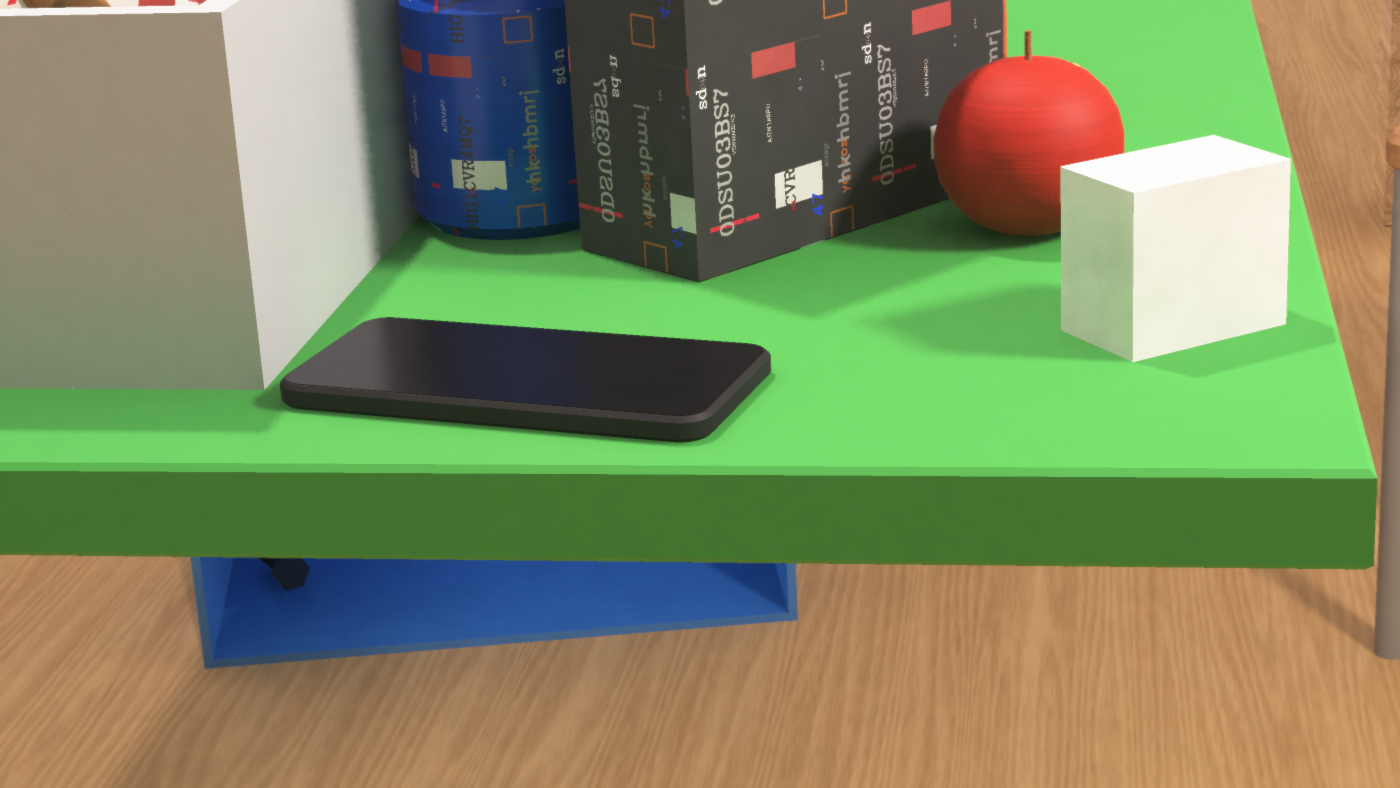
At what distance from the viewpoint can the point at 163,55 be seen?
31.07 inches

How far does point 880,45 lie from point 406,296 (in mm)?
192

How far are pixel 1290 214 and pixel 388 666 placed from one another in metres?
1.51

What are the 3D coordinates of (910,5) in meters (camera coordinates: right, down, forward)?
(0.076, -0.140, 0.945)

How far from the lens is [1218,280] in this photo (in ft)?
2.67

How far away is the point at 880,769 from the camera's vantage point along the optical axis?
6.937 ft

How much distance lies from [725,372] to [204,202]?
16.8 centimetres

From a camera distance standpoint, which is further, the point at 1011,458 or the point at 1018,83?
the point at 1018,83

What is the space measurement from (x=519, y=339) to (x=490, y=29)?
0.15 metres

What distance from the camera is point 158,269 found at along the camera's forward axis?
0.81 metres

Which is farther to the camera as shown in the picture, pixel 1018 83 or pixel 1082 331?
pixel 1018 83

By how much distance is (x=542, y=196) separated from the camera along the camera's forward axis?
0.95m

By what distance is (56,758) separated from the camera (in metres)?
2.21

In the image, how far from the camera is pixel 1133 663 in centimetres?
227.0

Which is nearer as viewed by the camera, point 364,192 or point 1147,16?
point 364,192

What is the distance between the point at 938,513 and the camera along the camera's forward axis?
73.7cm

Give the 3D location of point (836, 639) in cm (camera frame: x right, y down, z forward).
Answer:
(12.2, 21.9, 234.4)
